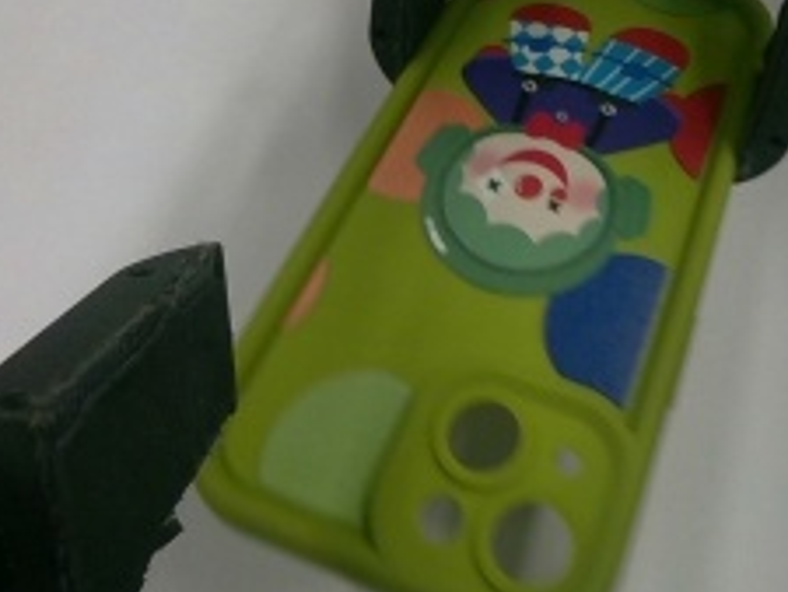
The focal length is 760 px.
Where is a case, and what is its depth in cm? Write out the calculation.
Location: (506, 285)
Edges: (313, 217), (687, 336)
Apparent size = √((687 - 313)² + (336 - 217)²) = 392 px
True size ≈ 6.9 cm
Distance from the camera = focal length × true size / apparent size = 760 × 6.9 / 392 = 13.4 cm
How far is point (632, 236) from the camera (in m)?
0.135
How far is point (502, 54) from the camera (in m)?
0.157
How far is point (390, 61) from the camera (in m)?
0.158
